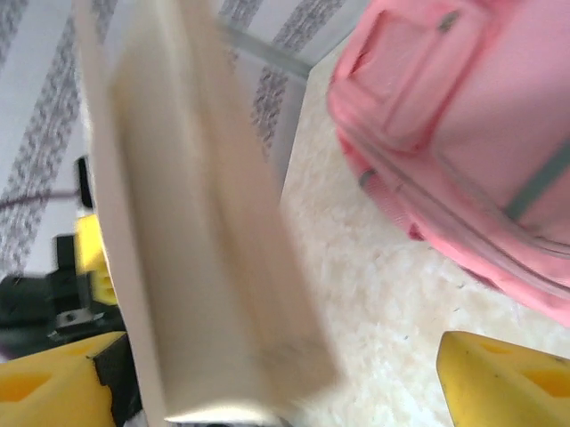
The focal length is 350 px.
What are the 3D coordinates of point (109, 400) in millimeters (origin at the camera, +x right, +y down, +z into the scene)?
(-41, 44, 81)

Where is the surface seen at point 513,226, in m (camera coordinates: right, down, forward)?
(0.133, 0.008, 0.202)

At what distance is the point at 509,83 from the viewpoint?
207 mm

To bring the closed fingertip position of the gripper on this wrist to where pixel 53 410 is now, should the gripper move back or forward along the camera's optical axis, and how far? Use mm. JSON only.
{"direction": "back", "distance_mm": 31}

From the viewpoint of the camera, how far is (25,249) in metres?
0.62

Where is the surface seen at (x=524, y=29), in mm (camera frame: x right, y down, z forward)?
(140, -109, 203)

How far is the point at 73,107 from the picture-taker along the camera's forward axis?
669 mm

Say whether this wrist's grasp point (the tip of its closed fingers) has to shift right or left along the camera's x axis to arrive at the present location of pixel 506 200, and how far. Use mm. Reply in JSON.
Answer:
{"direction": "right", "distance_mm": 130}

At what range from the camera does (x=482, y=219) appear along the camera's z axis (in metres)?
0.22

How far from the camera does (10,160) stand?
24.38 inches

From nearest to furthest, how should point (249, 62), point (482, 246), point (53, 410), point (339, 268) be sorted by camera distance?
point (53, 410) → point (482, 246) → point (339, 268) → point (249, 62)

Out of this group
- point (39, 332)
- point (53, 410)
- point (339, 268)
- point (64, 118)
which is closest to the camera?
point (53, 410)

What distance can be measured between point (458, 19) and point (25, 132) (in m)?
0.71

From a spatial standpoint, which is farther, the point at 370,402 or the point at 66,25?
the point at 66,25

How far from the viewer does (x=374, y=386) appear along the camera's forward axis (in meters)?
0.38

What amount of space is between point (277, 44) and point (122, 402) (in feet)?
2.90

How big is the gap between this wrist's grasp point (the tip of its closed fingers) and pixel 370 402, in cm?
35.0

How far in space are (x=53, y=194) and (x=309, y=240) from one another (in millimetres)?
485

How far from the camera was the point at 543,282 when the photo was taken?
7.56 inches

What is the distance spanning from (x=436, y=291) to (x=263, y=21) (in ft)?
2.29

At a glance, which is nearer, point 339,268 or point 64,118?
point 339,268

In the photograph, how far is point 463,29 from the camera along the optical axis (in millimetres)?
241

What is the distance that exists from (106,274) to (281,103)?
0.75m

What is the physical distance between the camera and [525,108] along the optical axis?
0.20 m

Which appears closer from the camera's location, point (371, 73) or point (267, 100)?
point (371, 73)

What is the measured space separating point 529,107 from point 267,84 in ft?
2.46

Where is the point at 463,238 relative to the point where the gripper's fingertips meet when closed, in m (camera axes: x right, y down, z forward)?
(0.120, -0.018, 0.143)
